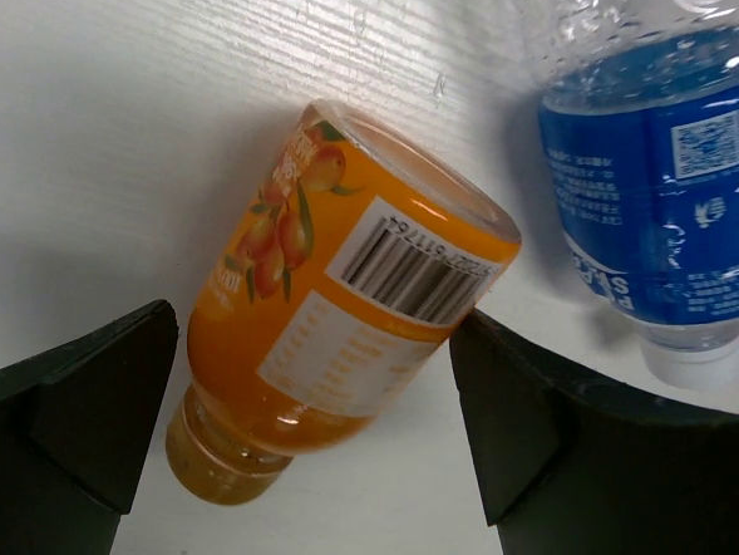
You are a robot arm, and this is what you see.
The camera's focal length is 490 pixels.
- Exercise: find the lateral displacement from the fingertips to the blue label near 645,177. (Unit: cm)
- Something like 8.7cm right.
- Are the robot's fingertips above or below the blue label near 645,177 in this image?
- In the image, the robot's fingertips are below the blue label near 645,177.
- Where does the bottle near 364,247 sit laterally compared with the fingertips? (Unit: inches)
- For the bottle near 364,247: 0.5in right.
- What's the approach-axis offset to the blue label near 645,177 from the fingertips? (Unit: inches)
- That'd be 0.6in.
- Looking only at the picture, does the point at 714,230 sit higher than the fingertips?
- Yes.
